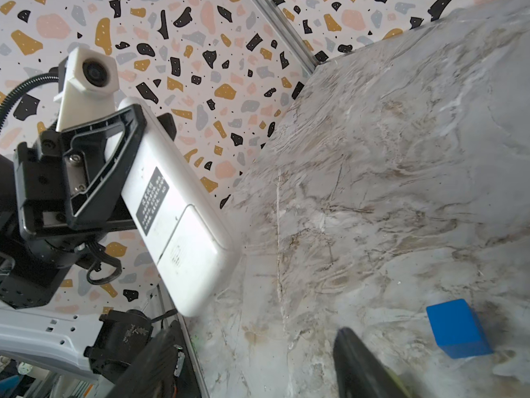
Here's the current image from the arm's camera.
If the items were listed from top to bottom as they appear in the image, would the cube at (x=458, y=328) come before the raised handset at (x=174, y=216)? no
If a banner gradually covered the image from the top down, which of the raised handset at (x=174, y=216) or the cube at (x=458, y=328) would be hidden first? the raised handset
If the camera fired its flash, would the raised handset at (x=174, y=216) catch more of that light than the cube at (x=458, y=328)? yes
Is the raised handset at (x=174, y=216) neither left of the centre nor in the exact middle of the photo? no
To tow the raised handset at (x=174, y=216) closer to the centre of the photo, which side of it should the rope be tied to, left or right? right
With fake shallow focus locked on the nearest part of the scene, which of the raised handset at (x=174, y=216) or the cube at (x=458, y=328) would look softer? the cube
